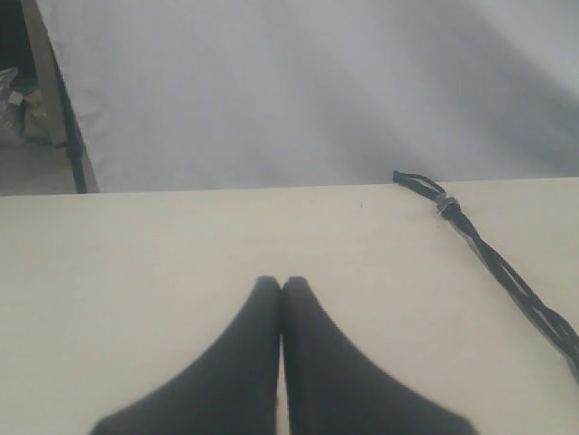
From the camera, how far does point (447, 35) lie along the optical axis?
0.874 meters

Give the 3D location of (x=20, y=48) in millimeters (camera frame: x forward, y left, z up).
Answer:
(3155, 1860, 1168)

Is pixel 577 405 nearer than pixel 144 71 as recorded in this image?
Yes

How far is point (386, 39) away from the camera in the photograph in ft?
2.896

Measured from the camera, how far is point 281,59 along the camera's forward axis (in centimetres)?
90.6

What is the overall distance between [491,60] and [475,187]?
1.079 ft

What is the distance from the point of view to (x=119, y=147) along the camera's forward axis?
1.040m

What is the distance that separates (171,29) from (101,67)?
0.178 metres

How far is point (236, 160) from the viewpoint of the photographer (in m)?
1.014

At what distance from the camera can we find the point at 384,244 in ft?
1.834

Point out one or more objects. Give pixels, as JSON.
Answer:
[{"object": "beige upright strip", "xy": [38, 56]}]

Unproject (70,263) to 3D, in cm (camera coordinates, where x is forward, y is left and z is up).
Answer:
(54.8, 25.7, -5.4)

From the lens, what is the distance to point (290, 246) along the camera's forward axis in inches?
21.89

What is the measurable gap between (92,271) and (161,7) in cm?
57.7

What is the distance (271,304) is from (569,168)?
1082mm

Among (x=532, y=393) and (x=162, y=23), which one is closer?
(x=532, y=393)

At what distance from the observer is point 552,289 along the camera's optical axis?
0.485m

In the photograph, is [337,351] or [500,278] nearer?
[337,351]
